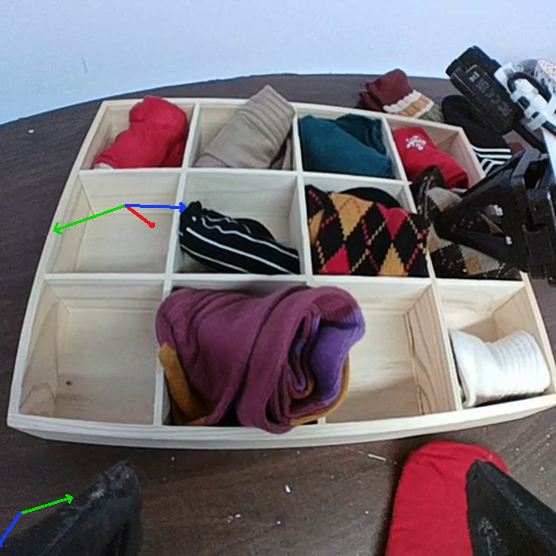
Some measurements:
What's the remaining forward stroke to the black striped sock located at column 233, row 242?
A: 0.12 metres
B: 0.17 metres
B

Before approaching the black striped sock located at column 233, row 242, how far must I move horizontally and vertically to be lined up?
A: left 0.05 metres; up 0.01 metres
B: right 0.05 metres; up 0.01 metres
A

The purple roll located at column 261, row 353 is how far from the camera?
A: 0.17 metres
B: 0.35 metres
A

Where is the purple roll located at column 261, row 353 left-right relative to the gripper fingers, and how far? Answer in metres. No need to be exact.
Left 0.02 metres

